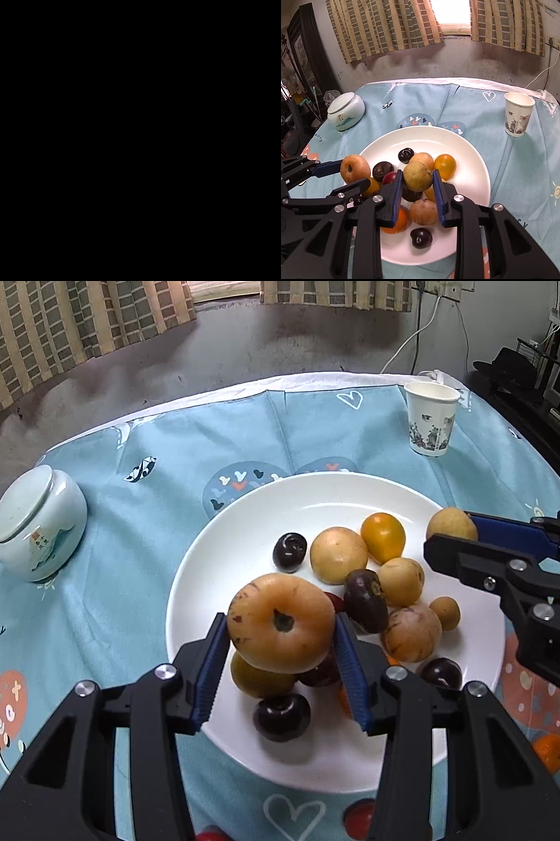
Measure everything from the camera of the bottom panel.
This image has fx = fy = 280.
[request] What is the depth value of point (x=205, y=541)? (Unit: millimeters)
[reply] About 220 mm
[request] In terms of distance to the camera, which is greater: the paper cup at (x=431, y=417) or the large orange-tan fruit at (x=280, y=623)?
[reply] The paper cup
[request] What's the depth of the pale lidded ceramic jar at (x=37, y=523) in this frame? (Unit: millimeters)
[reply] About 200 mm
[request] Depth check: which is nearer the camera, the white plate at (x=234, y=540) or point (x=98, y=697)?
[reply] Point (x=98, y=697)
